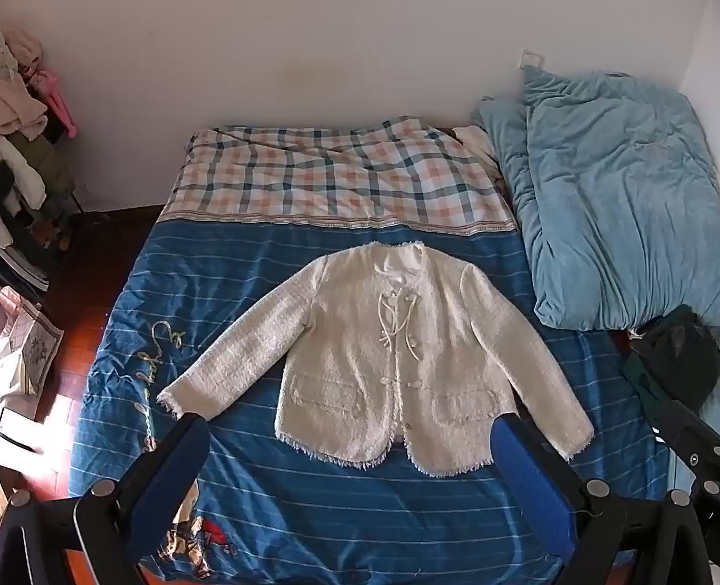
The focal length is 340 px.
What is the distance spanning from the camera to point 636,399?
2.081 ft

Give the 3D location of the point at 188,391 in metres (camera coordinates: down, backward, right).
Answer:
(0.207, -0.638, -0.364)

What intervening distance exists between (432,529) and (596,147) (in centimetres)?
112.8

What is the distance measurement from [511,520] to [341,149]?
1.151 metres

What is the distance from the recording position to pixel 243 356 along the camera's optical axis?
0.690 m

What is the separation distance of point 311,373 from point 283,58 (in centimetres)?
103.7

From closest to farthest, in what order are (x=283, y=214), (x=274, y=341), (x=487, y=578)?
(x=487, y=578), (x=274, y=341), (x=283, y=214)

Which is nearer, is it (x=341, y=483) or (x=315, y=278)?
(x=341, y=483)

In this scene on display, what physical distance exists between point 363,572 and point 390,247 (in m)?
0.736

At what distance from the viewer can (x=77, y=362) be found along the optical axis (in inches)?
42.22

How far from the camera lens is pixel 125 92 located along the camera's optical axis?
975 millimetres

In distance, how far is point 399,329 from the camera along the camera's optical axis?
29.36 inches

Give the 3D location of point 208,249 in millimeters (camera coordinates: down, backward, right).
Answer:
(-120, -856, -407)

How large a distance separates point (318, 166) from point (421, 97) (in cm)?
46.5

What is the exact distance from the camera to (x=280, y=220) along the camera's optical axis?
92.6 cm

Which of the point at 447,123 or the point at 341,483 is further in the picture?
the point at 447,123

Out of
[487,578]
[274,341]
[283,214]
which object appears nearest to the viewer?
[487,578]

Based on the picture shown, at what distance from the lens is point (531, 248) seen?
83.7cm

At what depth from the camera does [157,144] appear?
3.978 feet

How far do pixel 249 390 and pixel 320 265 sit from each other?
0.338m

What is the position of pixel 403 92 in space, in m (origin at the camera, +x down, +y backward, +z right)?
(-0.718, -1.069, 0.161)

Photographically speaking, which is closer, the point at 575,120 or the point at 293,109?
the point at 575,120

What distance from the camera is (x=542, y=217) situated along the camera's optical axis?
32.57 inches
